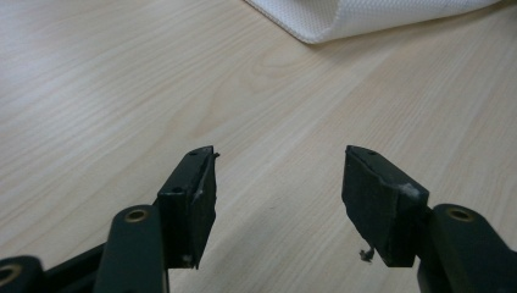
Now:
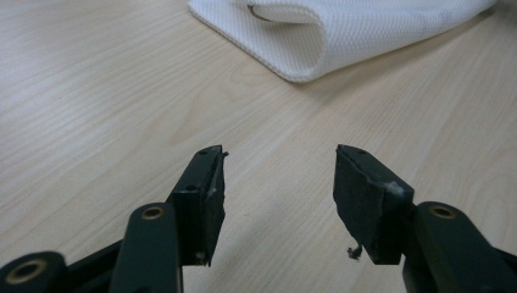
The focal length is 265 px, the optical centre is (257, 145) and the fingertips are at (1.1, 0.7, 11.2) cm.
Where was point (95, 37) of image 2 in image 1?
[115, 28]
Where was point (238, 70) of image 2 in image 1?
[259, 62]
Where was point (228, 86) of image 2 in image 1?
[249, 77]
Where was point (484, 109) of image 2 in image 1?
out of view
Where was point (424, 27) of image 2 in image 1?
[446, 4]
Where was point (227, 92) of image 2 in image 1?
[249, 83]
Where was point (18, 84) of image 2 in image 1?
[32, 82]
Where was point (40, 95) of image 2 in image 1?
[59, 90]
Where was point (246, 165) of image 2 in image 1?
[271, 157]
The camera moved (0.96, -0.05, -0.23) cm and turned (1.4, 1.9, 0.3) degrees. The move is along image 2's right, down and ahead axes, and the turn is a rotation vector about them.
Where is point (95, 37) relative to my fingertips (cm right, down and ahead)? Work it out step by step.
Same point in image 1: (115, 28)
Lens distortion: small
Corrected for the turn = (115, 28) rotated by (-1.4, -1.9, -0.3) degrees = (104, 34)
Shift in x = 104 - 95 = 9 px, too small to triangulate
Depth by eye: about 24.0 cm
Right of the camera: about -14.8 cm
Down from the camera: about -10.0 cm
From the fingertips = (right, down, depth) - fingertips = (-14.8, -10.0, 24.0) - (1.1, 0.7, 11.2) = (-15.9, -10.7, 12.8) cm
If I closed now, would that point be between the fingertips? no
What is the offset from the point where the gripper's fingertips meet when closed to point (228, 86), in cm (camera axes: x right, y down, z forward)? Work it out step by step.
Same point in image 1: (249, 77)
Lens distortion: small
Corrected for the turn = (249, 77) rotated by (-1.4, -1.9, -0.3) degrees = (240, 84)
Shift in x = 240 - 228 = 12 px
Pixels from centre = 240 - 257 = -17 px
Depth = (focal length * move right - pixels from centre * move ahead) / shift = (265 * 0.96 - (-17) * (-0.23)) / 12 = (254.4 - 3.91) / 12 = 250.49 / 12 = 20.9 cm
Right of the camera = (x - centre x) * depth / focal length = (228 - 257) * 20.9 / 265 = -2.3 cm
Down from the camera = (y - centre y) * depth / focal length = (86 - 145) * 20.9 / 265 = -4.7 cm
From the fingertips = (right, down, depth) - fingertips = (-2.3, -4.7, 20.9) - (1.1, 0.7, 11.2) = (-3.4, -5.4, 9.7) cm
If I closed now, would that point be between the fingertips? no
